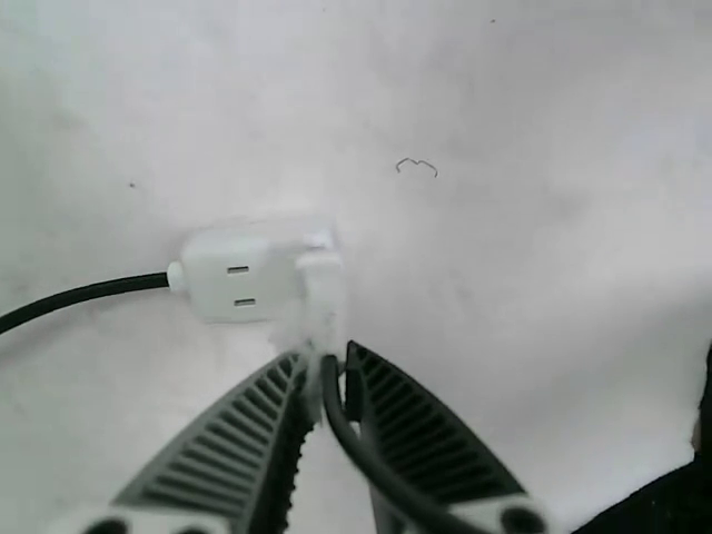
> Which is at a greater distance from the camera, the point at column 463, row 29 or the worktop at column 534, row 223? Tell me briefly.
The worktop at column 534, row 223 is the farther one.
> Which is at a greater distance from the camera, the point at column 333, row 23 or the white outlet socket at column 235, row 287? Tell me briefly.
The white outlet socket at column 235, row 287 is the farther one.
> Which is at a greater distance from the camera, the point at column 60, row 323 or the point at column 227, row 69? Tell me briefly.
The point at column 60, row 323 is the farther one.
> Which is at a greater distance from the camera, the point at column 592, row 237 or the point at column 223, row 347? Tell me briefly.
The point at column 223, row 347 is the farther one.
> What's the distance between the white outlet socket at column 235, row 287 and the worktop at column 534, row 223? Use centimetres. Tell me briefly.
Just about 9.9 cm.
